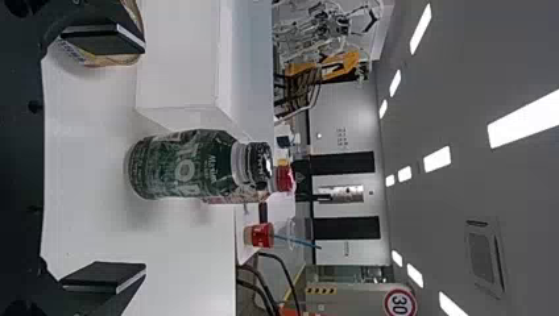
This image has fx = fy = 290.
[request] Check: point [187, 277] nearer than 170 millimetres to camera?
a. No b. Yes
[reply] a. No
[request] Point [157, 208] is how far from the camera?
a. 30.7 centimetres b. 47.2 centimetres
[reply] a. 30.7 centimetres
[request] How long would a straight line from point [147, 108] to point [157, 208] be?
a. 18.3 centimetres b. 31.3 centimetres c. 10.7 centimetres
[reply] c. 10.7 centimetres
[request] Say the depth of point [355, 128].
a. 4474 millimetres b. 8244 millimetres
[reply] b. 8244 millimetres
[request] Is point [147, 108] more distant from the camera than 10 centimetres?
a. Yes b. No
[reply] a. Yes
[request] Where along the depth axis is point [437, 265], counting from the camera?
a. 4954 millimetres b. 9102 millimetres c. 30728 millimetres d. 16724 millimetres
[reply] a. 4954 millimetres
